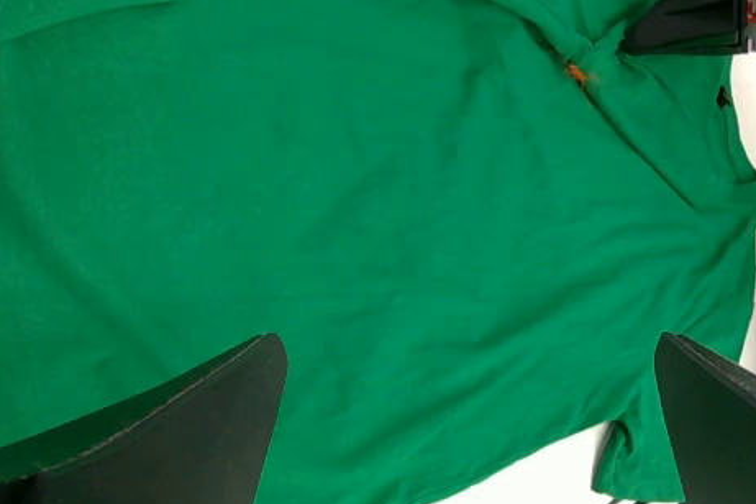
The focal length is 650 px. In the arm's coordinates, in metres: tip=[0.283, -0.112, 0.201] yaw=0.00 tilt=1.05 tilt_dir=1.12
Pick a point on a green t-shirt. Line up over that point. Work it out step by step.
Green t-shirt: at (258, 99)
Where the gripper would land: (232, 313)
Offset right in the picture: about 0.012 m
Offset up in the picture: about 0.101 m
Picture right, in the arm's axes = (cos(yaw), sin(yaw)) = (cos(0.00), sin(0.00)) = (1.000, 0.000)
Picture up, in the arm's axes = (-sin(yaw), cos(yaw)) = (0.000, 1.000)
Move = offset right * picture right + offset up * picture up = 0.012 * (1.000, 0.000) + 0.101 * (0.000, 1.000) = (0.012, 0.101) m
Goal = tip + move = (0.283, -0.112) + (0.012, 0.101) = (0.295, -0.011) m
Distance to move = sqrt(0.012^2 + 0.101^2) = 0.102 m
Lined up to begin with (within 0.02 m)? 0.102 >= 0.02, so no
